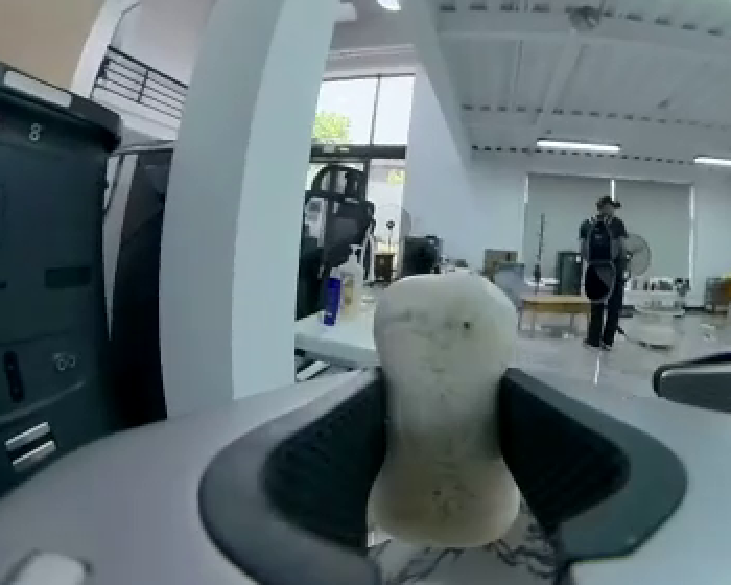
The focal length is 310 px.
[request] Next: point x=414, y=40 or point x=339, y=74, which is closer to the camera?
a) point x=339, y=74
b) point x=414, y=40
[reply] b)
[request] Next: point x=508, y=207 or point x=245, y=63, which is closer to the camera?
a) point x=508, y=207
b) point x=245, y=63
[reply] b)
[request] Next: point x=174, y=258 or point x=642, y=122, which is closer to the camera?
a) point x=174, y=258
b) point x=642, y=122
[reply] a)
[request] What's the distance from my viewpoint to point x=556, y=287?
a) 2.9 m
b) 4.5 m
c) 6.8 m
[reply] b)
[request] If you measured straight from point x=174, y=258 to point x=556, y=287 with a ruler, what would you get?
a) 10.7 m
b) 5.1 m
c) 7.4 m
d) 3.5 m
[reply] b)
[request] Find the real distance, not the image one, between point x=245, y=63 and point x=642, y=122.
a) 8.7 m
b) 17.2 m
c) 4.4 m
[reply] c)
